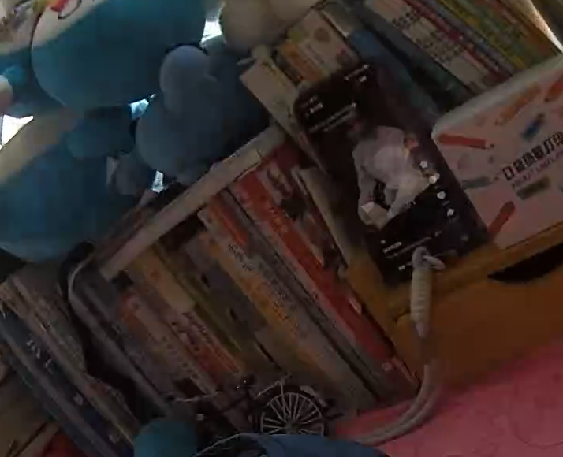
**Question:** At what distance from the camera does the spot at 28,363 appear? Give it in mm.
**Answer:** 548

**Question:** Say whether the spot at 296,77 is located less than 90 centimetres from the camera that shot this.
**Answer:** yes

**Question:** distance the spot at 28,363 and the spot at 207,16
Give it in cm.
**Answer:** 36.3

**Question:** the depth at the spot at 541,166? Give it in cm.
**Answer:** 34.4

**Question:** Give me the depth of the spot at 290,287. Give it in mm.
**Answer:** 482

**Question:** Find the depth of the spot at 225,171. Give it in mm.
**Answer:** 436

